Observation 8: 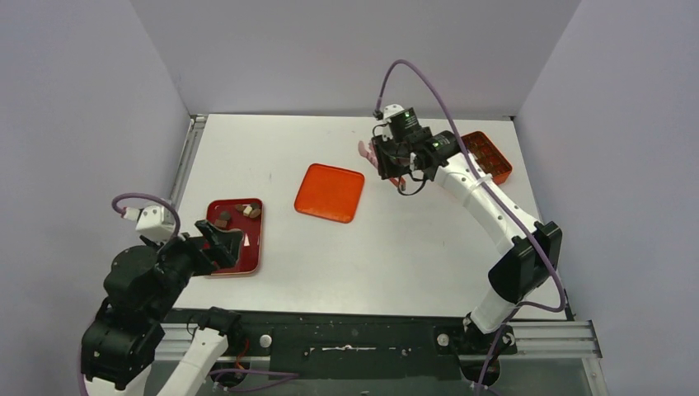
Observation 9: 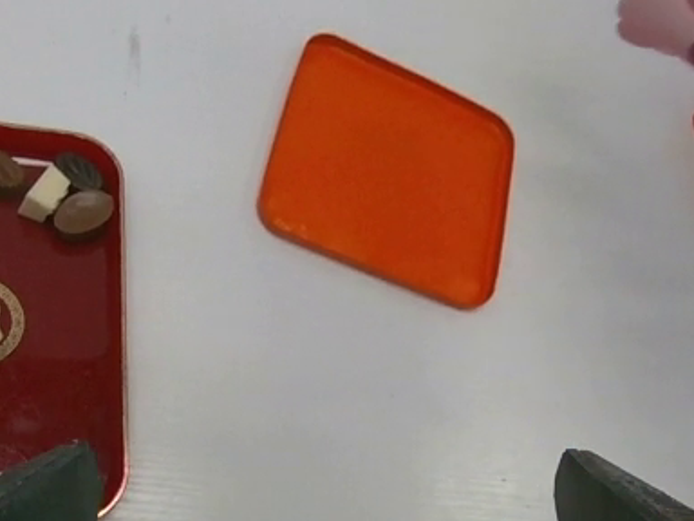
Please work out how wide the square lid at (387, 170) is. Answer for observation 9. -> 0.189 m.
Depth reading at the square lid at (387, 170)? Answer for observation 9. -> 0.586 m.
